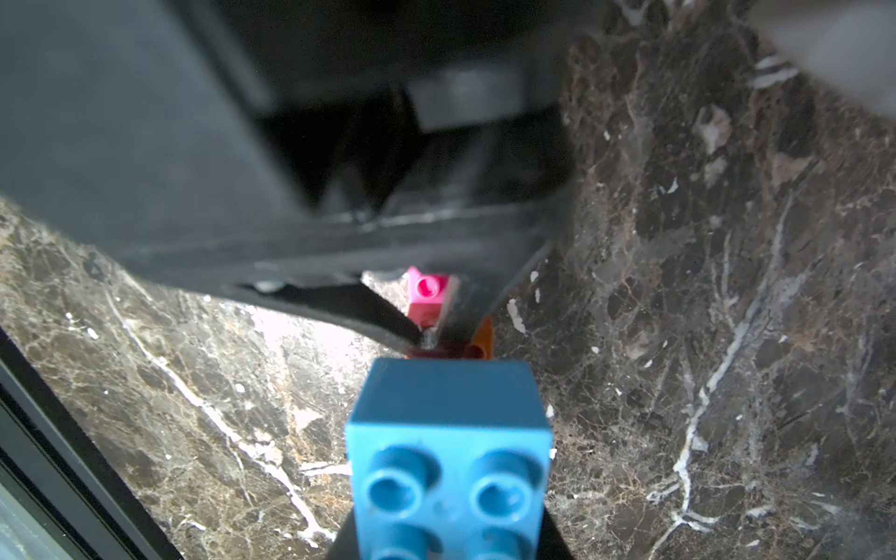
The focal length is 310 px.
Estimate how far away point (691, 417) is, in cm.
17.4
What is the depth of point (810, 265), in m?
0.14
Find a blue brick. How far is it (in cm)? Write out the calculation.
Pixel: (448, 437)
Edges: (348, 458), (552, 458)
Span in the image = 552 - 348 = 204 px
True span ≈ 3.2 cm
Depth = focal length · true span / span in the image = 310 · 3.2 / 204 = 4.9 cm
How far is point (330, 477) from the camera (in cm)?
19.0
